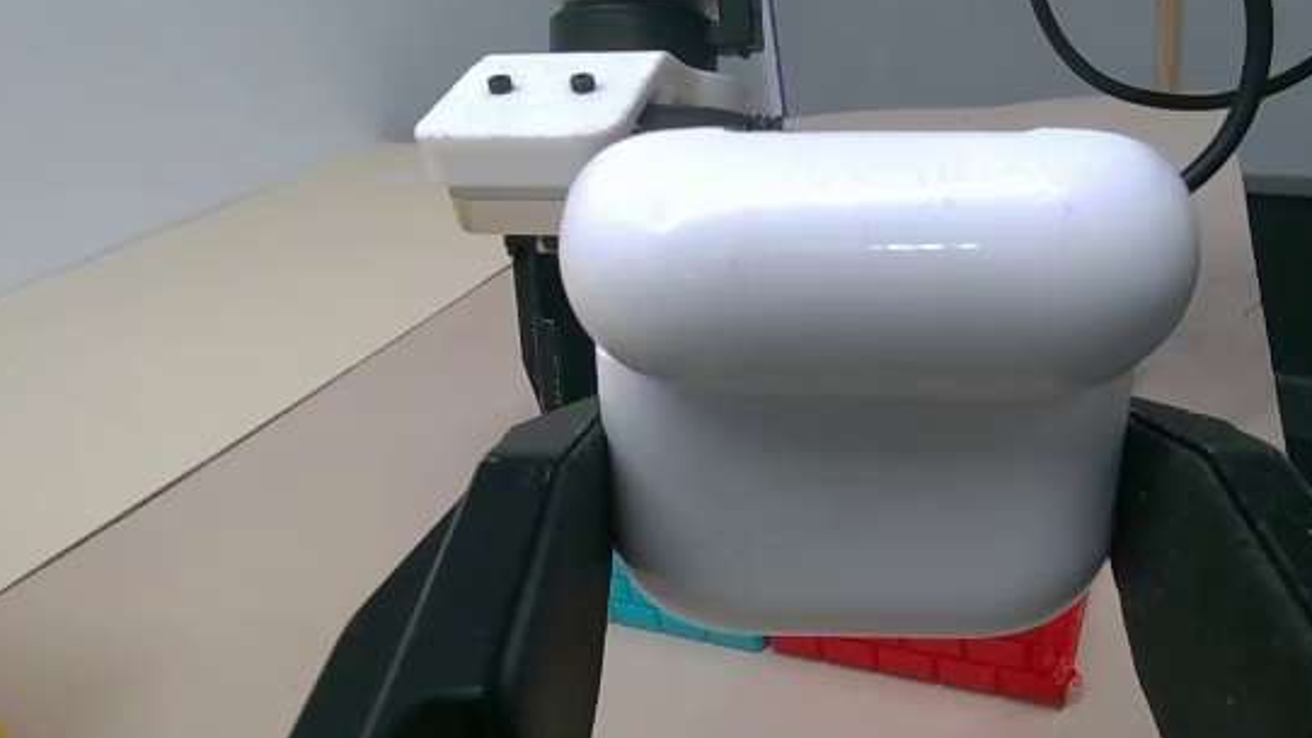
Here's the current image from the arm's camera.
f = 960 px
> Planning a pinch grasp: is the small glossy white rounded case at (872, 339) narrower than the 2cm finger gap? Answer yes or no.
no
